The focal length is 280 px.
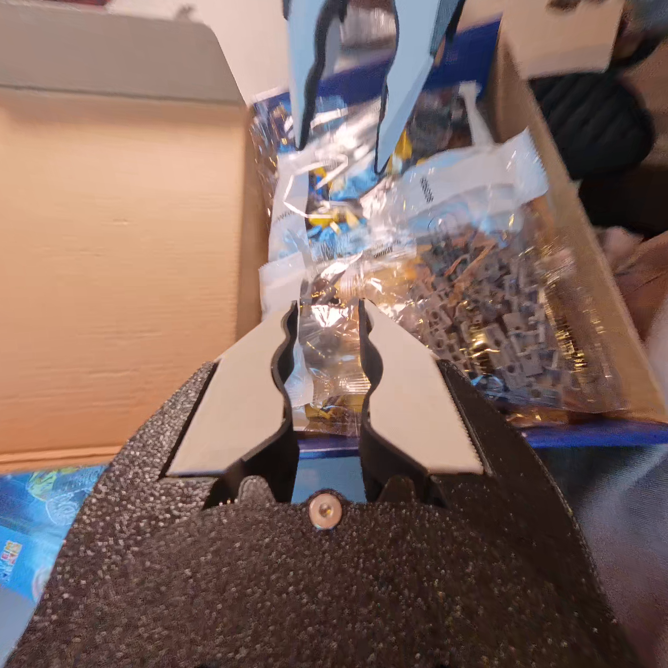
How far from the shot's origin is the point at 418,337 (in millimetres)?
175

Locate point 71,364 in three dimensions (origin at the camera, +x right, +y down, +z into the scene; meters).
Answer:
(-0.165, 0.019, 0.177)

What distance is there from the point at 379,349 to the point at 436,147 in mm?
215

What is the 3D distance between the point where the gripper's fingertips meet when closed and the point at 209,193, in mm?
162

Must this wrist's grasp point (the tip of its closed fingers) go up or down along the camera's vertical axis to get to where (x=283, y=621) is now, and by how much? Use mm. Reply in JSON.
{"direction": "down", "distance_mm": 55}

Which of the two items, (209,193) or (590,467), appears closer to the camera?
(590,467)

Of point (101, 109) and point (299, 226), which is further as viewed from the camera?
point (101, 109)

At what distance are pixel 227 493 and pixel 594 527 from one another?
0.221 m

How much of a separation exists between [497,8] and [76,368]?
0.602 m

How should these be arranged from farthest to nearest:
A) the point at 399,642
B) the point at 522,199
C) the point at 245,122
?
the point at 245,122 → the point at 522,199 → the point at 399,642

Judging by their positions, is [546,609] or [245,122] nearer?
[546,609]

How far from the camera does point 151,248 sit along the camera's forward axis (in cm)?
20.9

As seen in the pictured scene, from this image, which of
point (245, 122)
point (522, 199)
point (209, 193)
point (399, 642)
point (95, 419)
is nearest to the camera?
point (399, 642)

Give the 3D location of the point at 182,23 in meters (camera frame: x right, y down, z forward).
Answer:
(-0.120, -0.247, 0.222)

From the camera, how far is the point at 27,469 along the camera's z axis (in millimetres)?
151

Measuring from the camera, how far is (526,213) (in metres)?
0.200

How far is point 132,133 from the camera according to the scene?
24.3 centimetres

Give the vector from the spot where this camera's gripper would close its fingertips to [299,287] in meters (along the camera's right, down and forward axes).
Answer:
(-0.026, -0.021, 0.058)

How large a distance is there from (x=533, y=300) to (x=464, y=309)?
0.042m

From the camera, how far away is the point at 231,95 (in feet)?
0.858

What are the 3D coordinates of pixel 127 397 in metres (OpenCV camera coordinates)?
(-0.127, 0.039, 0.173)

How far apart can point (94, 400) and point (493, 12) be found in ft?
1.959

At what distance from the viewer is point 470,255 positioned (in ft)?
0.623

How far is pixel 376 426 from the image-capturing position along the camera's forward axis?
73 millimetres

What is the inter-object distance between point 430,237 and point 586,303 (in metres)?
0.104

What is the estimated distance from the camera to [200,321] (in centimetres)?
19.3

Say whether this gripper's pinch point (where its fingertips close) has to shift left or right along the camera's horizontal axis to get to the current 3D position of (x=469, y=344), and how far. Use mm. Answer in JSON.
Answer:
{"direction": "right", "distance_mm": 81}
